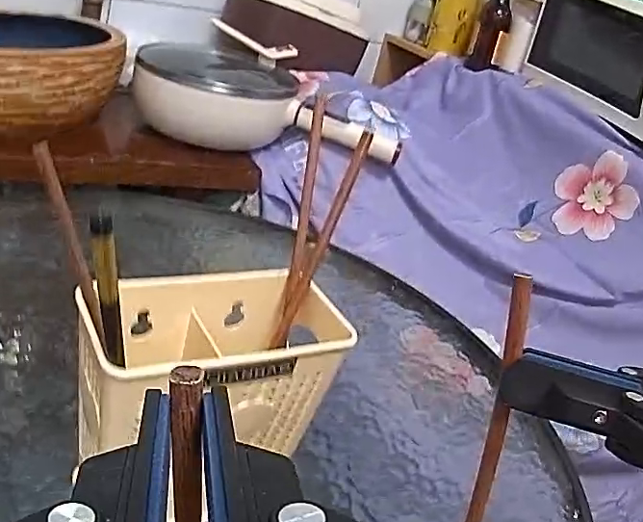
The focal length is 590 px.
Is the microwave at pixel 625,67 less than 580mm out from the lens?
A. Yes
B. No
B. No
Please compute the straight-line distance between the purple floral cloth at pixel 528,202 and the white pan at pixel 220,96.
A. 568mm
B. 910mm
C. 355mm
A. 568mm
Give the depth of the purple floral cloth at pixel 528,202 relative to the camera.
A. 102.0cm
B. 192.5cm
A. 102.0cm
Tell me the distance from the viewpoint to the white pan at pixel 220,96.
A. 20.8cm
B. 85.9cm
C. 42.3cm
B. 85.9cm
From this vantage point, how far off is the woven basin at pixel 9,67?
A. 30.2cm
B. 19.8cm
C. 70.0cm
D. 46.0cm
C. 70.0cm
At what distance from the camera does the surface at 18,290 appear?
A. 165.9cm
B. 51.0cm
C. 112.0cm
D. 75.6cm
B. 51.0cm
